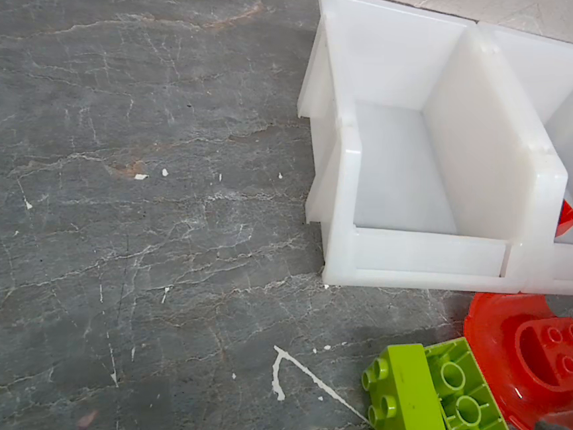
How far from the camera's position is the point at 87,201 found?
25.9cm

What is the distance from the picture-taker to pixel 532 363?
24.3 centimetres

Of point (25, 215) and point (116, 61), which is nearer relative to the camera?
point (25, 215)

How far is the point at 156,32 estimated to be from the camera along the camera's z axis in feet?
1.17

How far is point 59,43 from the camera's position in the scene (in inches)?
12.87

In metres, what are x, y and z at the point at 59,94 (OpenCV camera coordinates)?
(-0.145, -0.073, 0.300)

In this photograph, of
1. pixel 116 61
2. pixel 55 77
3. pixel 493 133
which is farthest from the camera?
pixel 116 61

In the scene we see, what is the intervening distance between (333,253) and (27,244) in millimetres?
157

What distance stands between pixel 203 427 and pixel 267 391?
3.3 centimetres

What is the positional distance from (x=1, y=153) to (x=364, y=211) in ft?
0.71

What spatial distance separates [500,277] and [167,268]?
0.19 metres

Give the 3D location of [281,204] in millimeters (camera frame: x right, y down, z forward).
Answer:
(-2, -7, 285)

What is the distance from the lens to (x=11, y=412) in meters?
0.20

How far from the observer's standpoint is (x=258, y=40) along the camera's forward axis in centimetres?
38.0

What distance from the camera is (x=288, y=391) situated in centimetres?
22.0

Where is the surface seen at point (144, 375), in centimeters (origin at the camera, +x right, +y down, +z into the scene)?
(-6.5, 6.9, 21.2)

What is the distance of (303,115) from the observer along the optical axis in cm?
33.4

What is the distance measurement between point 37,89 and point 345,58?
199 millimetres

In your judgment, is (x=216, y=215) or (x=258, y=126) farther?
(x=258, y=126)

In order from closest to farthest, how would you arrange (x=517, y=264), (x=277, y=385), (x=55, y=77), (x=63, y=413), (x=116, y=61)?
(x=63, y=413) < (x=277, y=385) < (x=517, y=264) < (x=55, y=77) < (x=116, y=61)

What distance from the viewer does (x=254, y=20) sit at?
39.4cm

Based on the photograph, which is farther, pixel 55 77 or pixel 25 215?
pixel 55 77

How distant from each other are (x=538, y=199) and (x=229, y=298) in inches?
6.95
